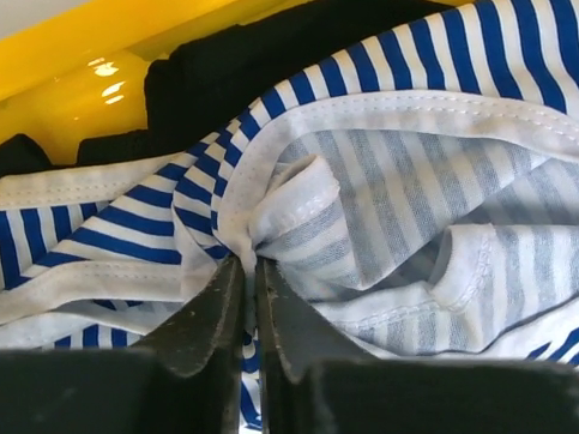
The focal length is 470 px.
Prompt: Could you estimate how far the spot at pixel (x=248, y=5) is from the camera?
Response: 13.1 cm or so.

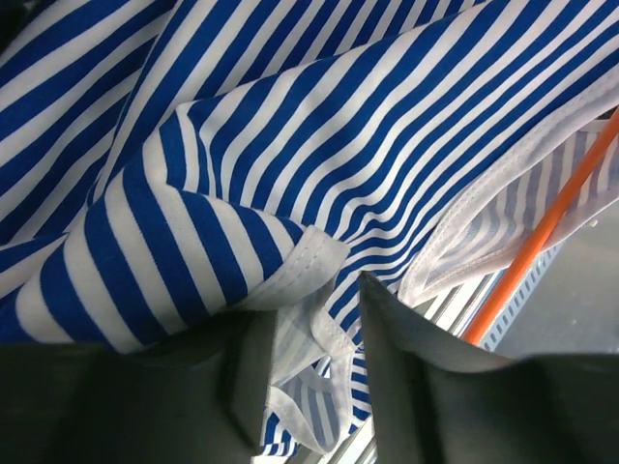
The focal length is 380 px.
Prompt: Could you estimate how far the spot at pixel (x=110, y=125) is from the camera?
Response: 11.8 cm or so.

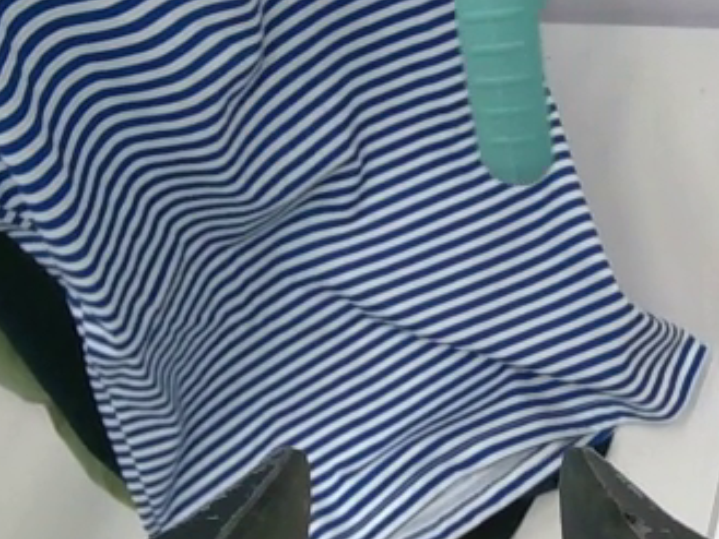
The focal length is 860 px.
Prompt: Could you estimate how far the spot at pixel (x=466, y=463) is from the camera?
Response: 50.5 cm or so.

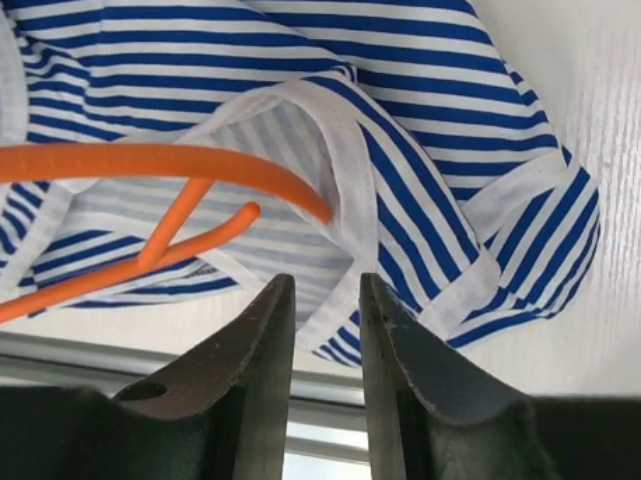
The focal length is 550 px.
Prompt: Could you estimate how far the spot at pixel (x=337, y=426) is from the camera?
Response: 29.8 cm or so.

